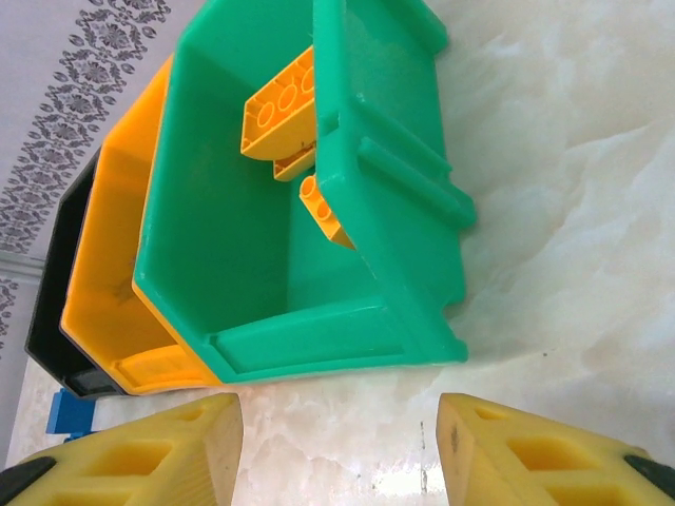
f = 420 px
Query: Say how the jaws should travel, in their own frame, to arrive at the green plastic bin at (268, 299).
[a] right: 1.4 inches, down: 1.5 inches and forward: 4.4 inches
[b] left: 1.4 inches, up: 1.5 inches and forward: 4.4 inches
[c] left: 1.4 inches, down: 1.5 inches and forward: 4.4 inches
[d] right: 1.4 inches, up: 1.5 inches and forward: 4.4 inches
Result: c
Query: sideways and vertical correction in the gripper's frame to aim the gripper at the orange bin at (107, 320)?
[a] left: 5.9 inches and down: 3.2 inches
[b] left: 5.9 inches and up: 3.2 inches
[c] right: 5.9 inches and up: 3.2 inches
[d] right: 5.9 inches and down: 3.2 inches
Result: a
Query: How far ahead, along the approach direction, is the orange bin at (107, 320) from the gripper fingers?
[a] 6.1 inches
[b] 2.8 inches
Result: a
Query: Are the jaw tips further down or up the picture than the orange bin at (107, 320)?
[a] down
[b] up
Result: a
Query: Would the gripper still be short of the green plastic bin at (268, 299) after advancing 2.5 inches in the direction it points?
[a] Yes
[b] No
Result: a
